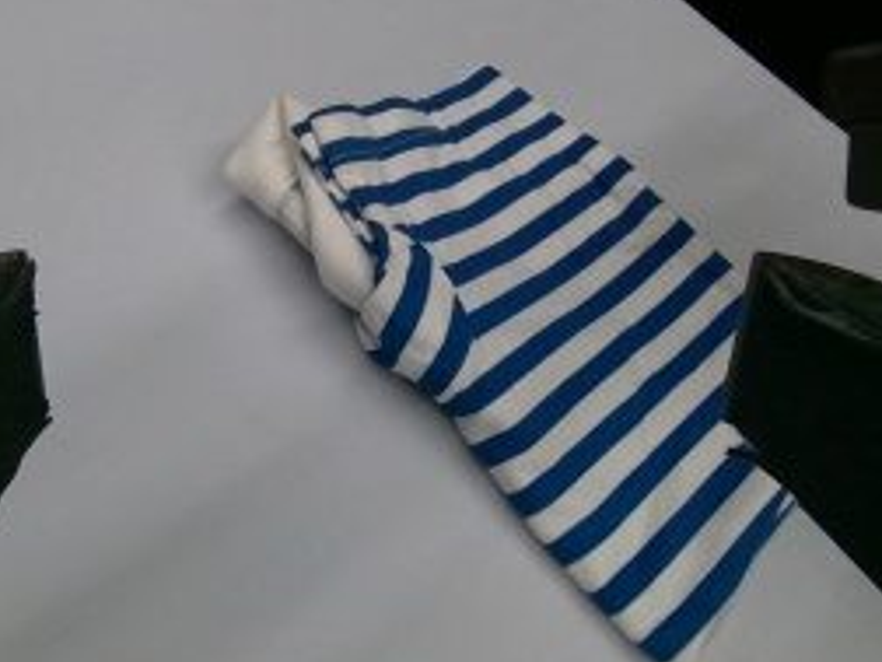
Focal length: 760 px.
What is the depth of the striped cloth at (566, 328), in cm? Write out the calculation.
True span ≈ 20.2 cm
Endpoints: (367, 107), (761, 544)
Span in the image = √((761 - 367)² + (544 - 107)²) = 588 px
Distance = focal length × true span / span in the image = 760 × 20.2 / 588 = 26.1 cm
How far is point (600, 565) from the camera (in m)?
0.231
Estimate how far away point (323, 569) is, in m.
0.218
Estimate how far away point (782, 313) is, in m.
0.081
